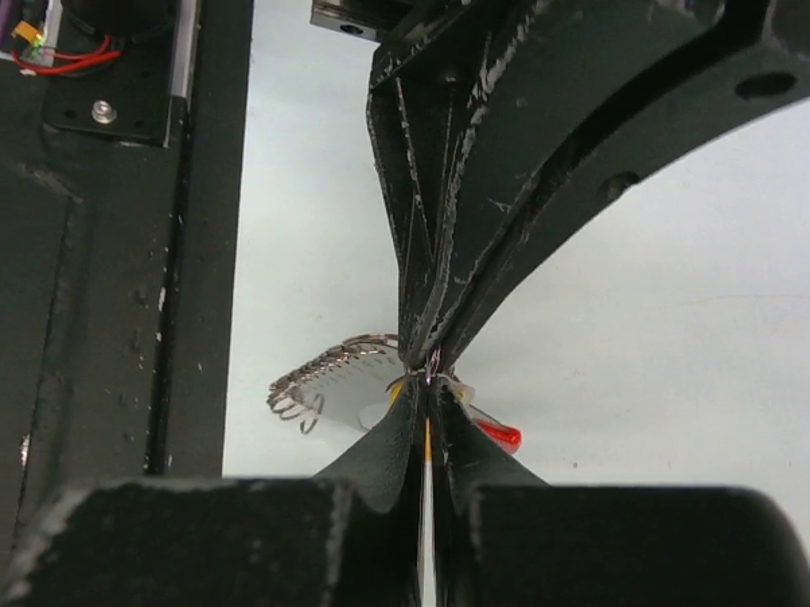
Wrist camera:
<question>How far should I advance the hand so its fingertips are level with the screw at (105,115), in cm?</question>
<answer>24.5 cm</answer>
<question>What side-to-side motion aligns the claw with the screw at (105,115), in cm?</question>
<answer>21.6 cm left</answer>
